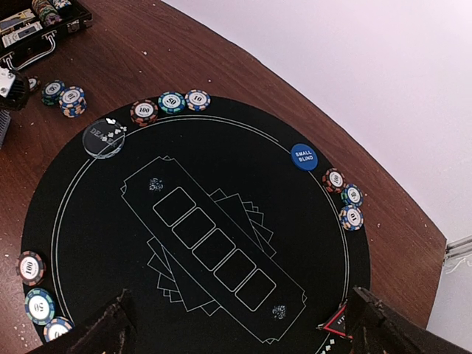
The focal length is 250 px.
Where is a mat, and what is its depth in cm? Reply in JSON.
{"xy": [89, 222], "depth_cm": 25.5}
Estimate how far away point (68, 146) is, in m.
0.29
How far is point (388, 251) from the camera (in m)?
0.36
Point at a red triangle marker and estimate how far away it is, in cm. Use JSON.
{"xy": [335, 321], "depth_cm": 27.5}
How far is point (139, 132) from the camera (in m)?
0.33
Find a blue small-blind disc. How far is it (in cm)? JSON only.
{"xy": [304, 156], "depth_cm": 39.2}
